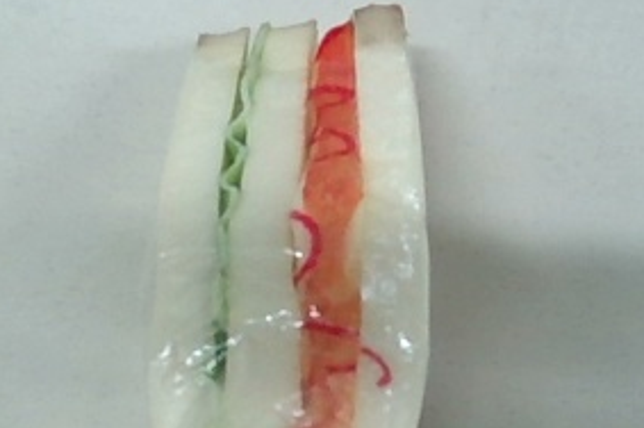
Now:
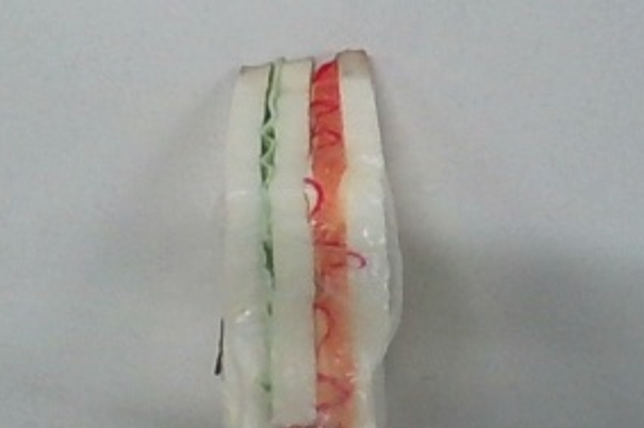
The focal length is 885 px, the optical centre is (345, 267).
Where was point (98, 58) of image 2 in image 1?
[56, 116]
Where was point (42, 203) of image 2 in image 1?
out of view
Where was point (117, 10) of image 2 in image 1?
[79, 50]
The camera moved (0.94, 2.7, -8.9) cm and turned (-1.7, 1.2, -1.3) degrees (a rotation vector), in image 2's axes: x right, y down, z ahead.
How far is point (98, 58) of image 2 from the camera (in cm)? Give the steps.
Match in image 1: (56, 116)
Lens distortion: small
Without the rotation = (56, 116) rotated by (1.7, -1.2, 1.3) degrees = (37, 81)
Shift in x = 37 − 98 = -61 px
Pixels from centre = 37 − 345 = -308 px
Depth = (focal length × move right − pixels from centre × move ahead) ÷ shift = (885 × 0.94 − (-308) × (-8.9)) ÷ (-61) = (831.9 − 2741.2) ÷ (-61) = -1909.3 ÷ (-61) = 31.3 cm
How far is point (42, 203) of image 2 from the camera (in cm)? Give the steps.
Match in image 1: out of view, so can't triangulate
Depth by eye ≈ 32.4 cm
